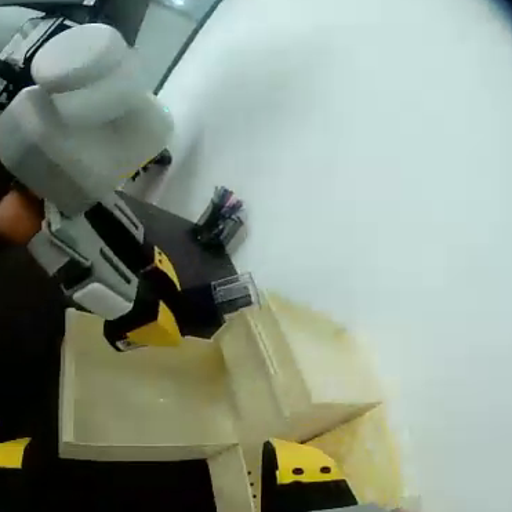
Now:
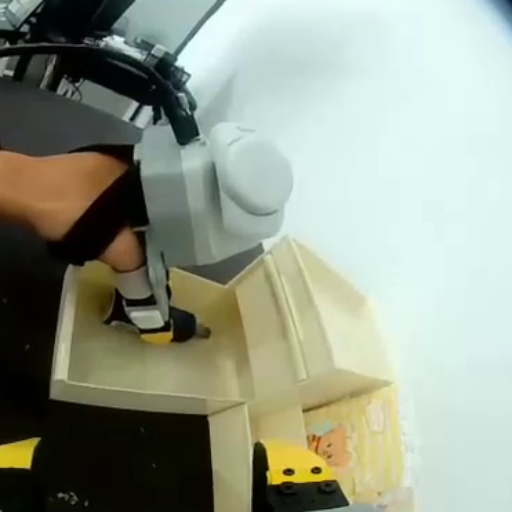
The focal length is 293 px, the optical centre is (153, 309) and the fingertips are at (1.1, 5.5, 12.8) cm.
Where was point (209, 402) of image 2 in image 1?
[205, 447]
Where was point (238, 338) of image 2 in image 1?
[225, 386]
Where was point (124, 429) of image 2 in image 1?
[130, 479]
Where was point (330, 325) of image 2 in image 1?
[308, 358]
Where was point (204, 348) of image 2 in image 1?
[196, 399]
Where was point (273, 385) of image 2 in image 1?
[263, 424]
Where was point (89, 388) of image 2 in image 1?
[94, 446]
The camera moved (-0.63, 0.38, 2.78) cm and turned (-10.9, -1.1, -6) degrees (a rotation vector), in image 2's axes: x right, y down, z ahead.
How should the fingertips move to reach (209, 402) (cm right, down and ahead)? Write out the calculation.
In image 1: (205, 447)
Lens distortion: large, but it has little effect on this depth
Without the rotation = (205, 447) rotated by (10.9, 1.1, 6) degrees = (196, 389)
Parallax in x = 196 − 209 = -13 px
Pixels from centre = 196 − 153 = 43 px
Depth = (focal length × move right − pixels from centre × move ahead) ÷ parallax = (293 × (-0.63) − 43 × 2.78) ÷ (-13) = (-184.59 − 119.54) ÷ (-13) = -304.13 ÷ (-13) = 23.4 cm
Right of the camera ≈ 4.7 cm
Down from the camera ≈ 7.8 cm
Offset = (right, down, depth) − fingertips = (4.7, 7.8, 23.4) − (1.1, 5.5, 12.8) = (3.6, 2.3, 10.6) cm
Between the fingers? no
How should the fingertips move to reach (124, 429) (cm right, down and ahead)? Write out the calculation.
In image 1: (130, 479)
Lens distortion: too large to triangulate
Estimated depth ≈ 23.0 cm
Right of the camera ≈ -2.4 cm
Down from the camera ≈ 10.0 cm
Offset = (right, down, depth) − fingertips = (-2.4, 10.0, 23.0) − (1.1, 5.5, 12.8) = (-3.5, 4.5, 10.2) cm
Between the fingers? no
